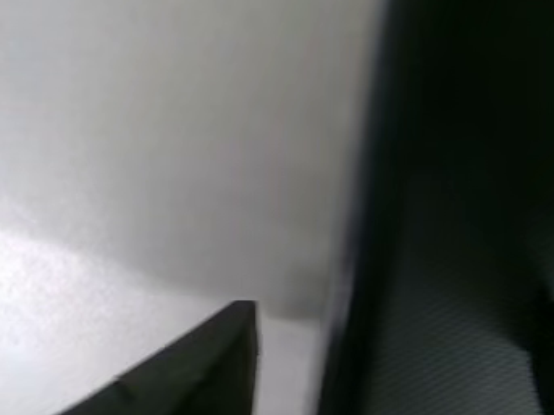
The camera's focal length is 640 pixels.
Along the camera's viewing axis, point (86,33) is 11.0 cm out.
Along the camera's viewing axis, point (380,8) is 10.1 cm out.
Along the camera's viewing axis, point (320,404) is 12.2 cm out.
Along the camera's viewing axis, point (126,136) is 11.4 cm out.
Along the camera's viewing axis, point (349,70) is 10.5 cm out.
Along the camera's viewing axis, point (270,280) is 11.7 cm out.
